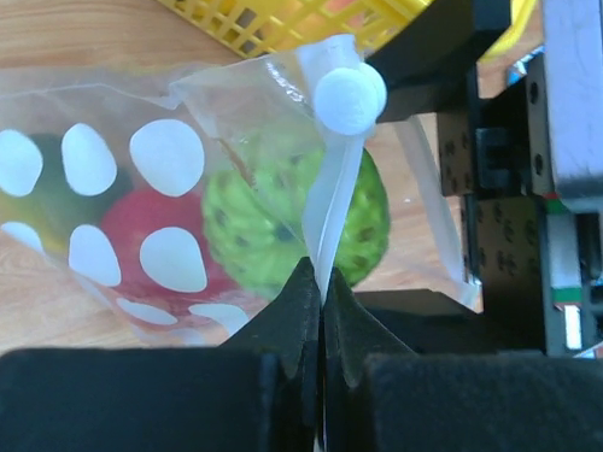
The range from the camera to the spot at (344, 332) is 8.9 cm.
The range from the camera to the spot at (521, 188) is 15.6 cm.
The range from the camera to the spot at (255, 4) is 29.3 cm.
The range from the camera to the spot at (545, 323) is 11.9 cm.
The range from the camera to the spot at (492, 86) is 50.4 cm.
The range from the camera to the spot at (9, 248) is 35.5 cm.
